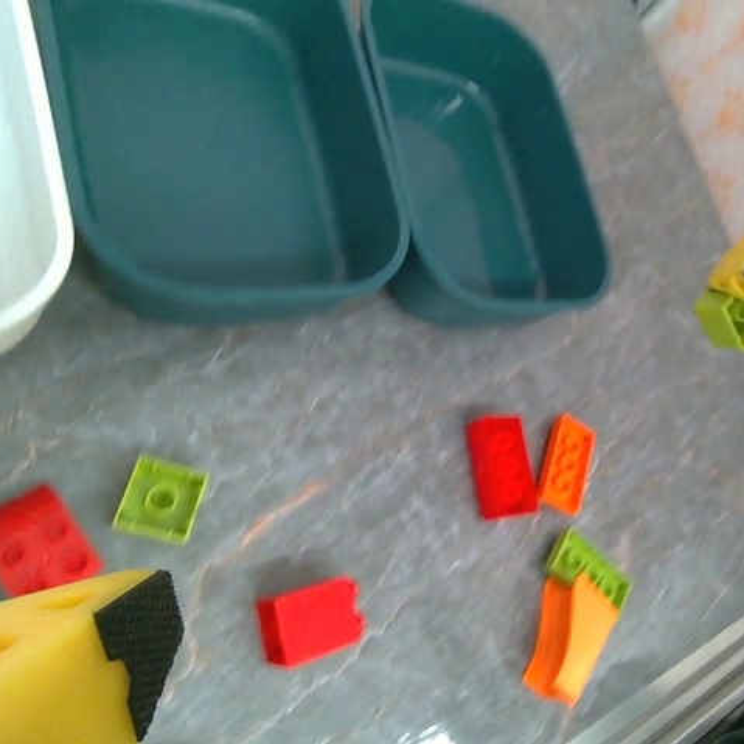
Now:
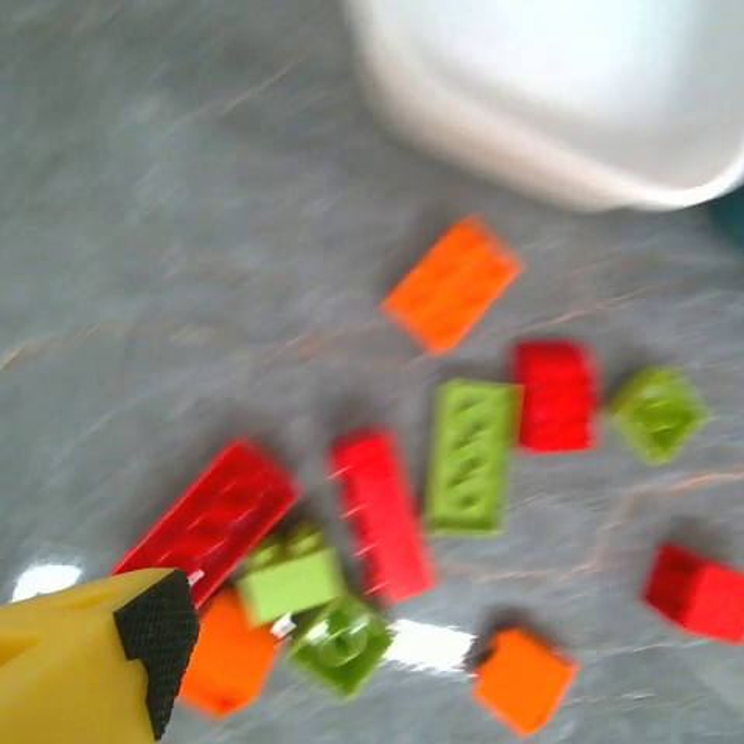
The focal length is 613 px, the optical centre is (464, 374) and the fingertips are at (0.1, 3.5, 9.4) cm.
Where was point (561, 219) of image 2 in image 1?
out of view
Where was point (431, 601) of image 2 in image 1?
out of view
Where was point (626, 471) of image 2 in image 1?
[178, 562]
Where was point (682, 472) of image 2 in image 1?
[241, 529]
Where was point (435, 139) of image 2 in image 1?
out of view
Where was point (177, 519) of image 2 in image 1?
out of view
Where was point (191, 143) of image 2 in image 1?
out of view
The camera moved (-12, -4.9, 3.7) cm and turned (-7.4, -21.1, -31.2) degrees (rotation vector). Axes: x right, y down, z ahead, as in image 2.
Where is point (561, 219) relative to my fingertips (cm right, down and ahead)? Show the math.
Match in image 1: out of view, so can't triangulate
Estimated depth ≈ 27.8 cm
Right of the camera = (x - centre x) * depth / focal length = (561 - 464) * 27.8 / 613 = 4.4 cm
Down from the camera = (y - centre y) * depth / focal length = (219 - 374) * 27.8 / 613 = -7.0 cm
Offset = (right, down, depth) - fingertips = (4.4, -7.0, 27.8) - (0.1, 3.5, 9.4) = (4.3, -10.5, 18.4) cm
Between the fingers? no
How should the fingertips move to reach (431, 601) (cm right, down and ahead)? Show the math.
Match in image 1: out of view, so can't triangulate
Estimated depth ≈ 26.8 cm
Right of the camera = (x - centre x) * depth / focal length = (431 - 464) * 26.8 / 613 = -1.4 cm
Down from the camera = (y - centre y) * depth / focal length = (601 - 374) * 26.8 / 613 = 9.9 cm
Offset = (right, down, depth) - fingertips = (-1.4, 9.9, 26.8) - (0.1, 3.5, 9.4) = (-1.5, 6.4, 17.4) cm
Between the fingers? no
